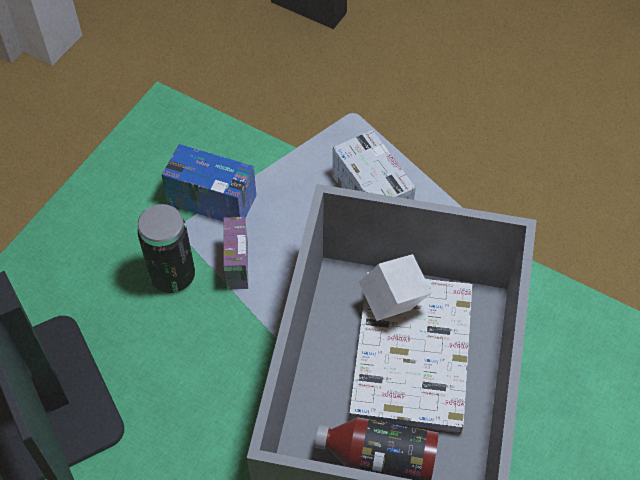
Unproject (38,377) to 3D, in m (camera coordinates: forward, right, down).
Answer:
(1.306, -0.359, 0.176)

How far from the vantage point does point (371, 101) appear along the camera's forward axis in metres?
2.703

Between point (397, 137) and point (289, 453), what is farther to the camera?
point (397, 137)

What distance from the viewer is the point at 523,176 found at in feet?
8.427

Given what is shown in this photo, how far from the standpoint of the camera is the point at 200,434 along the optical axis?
54.41 inches

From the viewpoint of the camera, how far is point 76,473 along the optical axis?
1353 millimetres

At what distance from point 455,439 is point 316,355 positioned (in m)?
0.225

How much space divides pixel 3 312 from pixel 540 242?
1574 millimetres

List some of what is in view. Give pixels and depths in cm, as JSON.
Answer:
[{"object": "bottle", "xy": [381, 447], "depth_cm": 129.8}, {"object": "book", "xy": [416, 362], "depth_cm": 140.9}]

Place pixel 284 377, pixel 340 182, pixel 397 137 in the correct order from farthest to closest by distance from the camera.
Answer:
pixel 397 137, pixel 340 182, pixel 284 377

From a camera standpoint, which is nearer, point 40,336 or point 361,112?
point 40,336

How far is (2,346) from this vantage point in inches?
39.46

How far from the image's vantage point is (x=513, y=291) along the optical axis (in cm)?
139.0

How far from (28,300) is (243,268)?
0.324 m

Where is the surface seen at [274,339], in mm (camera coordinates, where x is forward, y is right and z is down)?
(1460, -65, 142)

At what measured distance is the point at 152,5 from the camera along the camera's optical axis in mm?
2898

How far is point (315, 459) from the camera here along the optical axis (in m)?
1.358

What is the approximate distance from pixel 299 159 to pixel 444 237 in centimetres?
32.1
